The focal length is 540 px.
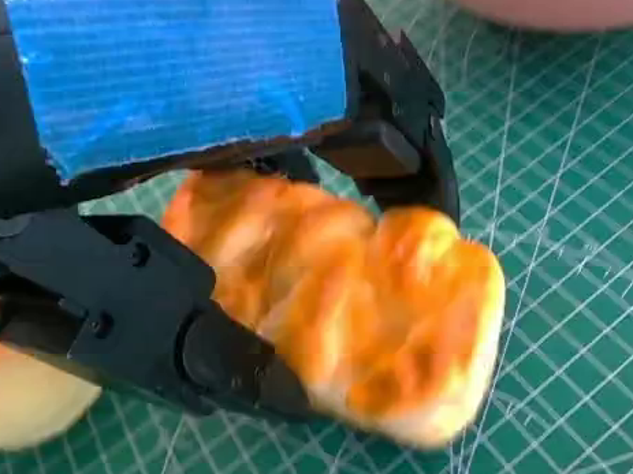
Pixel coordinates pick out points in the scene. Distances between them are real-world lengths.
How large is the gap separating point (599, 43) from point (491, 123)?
59 mm

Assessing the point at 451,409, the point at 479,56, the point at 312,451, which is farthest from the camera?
the point at 479,56

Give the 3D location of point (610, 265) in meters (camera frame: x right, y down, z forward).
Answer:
(0.091, 0.009, 0.160)

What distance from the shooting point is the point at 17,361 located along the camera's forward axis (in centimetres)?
16.0

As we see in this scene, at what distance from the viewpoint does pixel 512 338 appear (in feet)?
0.517

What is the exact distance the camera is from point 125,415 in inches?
7.14

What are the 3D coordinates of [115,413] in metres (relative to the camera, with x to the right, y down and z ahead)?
(-0.066, 0.058, 0.183)

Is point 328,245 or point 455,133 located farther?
point 455,133

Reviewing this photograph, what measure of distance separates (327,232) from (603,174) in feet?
0.352

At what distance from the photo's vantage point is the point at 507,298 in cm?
16.4

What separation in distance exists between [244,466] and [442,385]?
75mm

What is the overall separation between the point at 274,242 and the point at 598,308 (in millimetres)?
99

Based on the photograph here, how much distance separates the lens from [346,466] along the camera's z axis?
6.01 inches

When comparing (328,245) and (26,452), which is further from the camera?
(26,452)

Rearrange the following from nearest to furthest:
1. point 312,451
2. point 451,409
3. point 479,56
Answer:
point 451,409 → point 312,451 → point 479,56

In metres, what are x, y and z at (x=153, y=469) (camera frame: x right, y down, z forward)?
(-0.050, 0.072, 0.169)

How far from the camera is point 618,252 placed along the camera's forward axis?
0.162m

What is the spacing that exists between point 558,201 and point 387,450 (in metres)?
0.098

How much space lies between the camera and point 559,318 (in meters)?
0.156

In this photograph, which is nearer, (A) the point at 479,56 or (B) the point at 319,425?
(B) the point at 319,425

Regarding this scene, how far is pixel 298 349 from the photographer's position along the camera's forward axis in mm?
125

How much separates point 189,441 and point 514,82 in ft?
0.582

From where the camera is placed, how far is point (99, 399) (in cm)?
18.7
